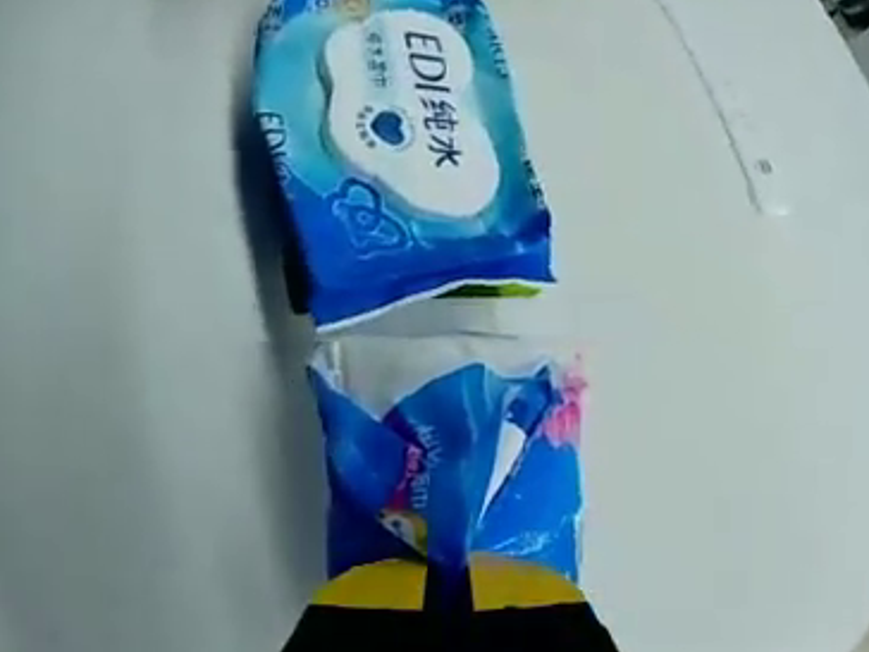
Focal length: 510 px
Tell me how wide the wet-wipe pack located at (450, 431) is.
6.8 cm
How far away does the blue soft pack located at (385, 101) sit from the point where this was shot?
18.6 cm
